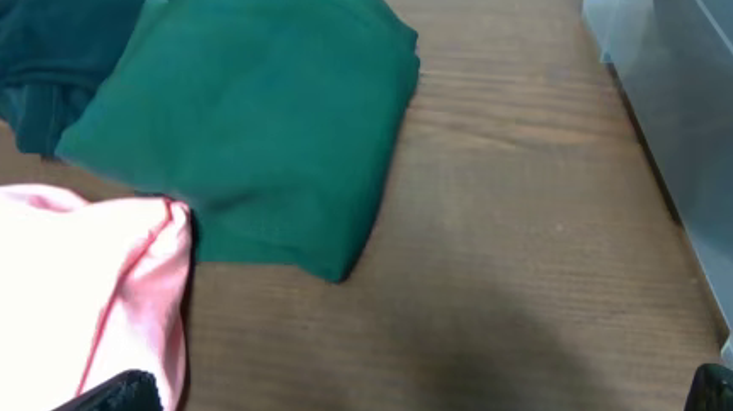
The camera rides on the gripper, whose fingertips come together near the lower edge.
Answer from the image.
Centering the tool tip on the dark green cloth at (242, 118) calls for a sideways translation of 2.8 in left.
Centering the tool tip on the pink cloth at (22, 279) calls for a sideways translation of 5.6 in left.
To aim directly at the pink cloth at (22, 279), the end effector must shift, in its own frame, down.
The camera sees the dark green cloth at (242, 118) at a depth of 9.4 in.
